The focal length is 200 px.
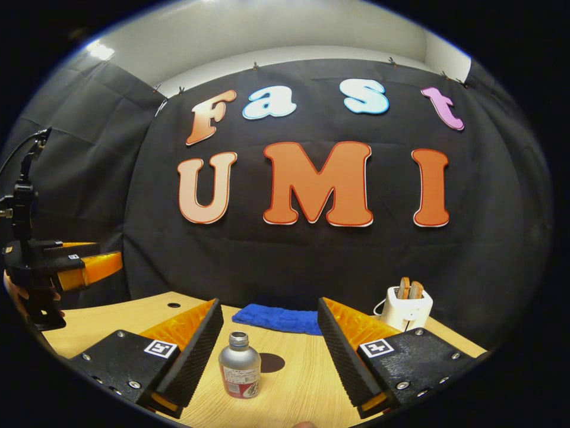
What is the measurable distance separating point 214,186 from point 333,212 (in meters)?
0.421

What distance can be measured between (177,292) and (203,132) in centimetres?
79.7

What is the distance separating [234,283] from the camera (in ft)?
2.003

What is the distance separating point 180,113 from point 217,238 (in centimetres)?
81.0

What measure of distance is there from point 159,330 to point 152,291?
812 mm

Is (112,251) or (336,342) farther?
(112,251)

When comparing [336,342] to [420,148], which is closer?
[336,342]

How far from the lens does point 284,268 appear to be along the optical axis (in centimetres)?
57.3

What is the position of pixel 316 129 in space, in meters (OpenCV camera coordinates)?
(0.115, -0.333, 0.602)

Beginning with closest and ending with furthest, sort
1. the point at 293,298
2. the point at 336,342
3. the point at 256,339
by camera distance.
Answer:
the point at 336,342 → the point at 256,339 → the point at 293,298

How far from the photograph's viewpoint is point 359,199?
52.5 centimetres

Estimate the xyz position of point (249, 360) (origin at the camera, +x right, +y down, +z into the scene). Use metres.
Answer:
(-0.040, 0.215, 0.175)

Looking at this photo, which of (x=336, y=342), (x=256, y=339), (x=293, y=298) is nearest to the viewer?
(x=336, y=342)

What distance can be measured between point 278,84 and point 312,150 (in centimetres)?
49.3

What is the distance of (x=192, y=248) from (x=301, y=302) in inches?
17.72

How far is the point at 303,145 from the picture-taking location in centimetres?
59.4

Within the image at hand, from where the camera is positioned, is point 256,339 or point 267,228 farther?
point 267,228

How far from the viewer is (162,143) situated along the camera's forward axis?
0.762 meters

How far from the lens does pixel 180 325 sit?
87mm

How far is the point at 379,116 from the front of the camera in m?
0.559

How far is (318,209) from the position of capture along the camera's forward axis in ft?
1.787

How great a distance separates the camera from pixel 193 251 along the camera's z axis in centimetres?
64.8

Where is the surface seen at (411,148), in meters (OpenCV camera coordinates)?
(0.433, -0.252, 0.511)
